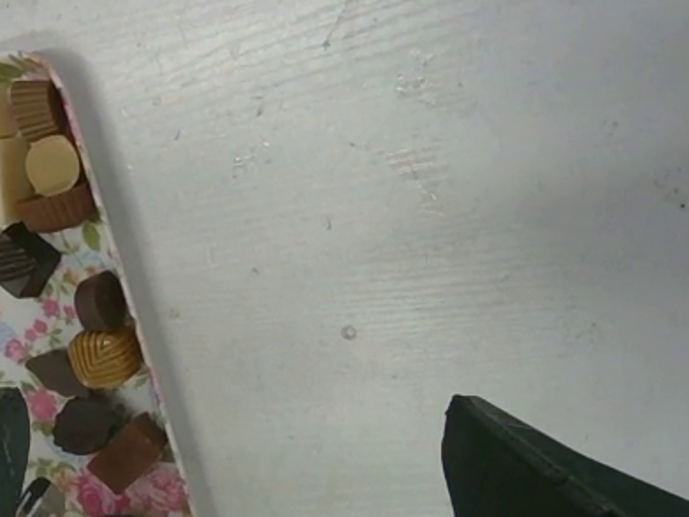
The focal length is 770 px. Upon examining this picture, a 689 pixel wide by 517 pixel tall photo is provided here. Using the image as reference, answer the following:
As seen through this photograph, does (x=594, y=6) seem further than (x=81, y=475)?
No

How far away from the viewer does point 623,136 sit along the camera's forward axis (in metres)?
0.281

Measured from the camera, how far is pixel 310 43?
0.959 feet

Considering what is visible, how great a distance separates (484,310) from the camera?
30.6 cm

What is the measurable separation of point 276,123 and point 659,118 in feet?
0.445

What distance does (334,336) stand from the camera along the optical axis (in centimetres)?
32.0

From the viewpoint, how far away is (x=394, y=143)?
29.6cm

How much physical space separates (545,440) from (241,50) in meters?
0.221

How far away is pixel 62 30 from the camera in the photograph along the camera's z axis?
1.014ft

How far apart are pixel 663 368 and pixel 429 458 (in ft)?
0.319

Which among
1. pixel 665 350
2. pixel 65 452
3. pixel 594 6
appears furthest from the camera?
pixel 65 452

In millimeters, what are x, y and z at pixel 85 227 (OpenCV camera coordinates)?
(-114, -14, 326)

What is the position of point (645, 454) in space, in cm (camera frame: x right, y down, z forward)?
(11.6, 7.7, 30.7)

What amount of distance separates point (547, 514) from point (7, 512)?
8.9 cm

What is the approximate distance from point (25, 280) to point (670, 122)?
0.260 m

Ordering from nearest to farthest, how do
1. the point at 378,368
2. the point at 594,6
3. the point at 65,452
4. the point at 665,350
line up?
1. the point at 594,6
2. the point at 665,350
3. the point at 378,368
4. the point at 65,452

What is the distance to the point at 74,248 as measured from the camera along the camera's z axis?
33.0 centimetres

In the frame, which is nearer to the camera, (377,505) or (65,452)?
(377,505)

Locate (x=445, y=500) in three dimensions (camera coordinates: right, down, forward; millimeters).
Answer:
(43, 104, 329)

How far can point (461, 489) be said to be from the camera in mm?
137

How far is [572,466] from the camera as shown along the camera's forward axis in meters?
0.106

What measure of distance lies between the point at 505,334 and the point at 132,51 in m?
0.186

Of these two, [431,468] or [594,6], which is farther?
[431,468]
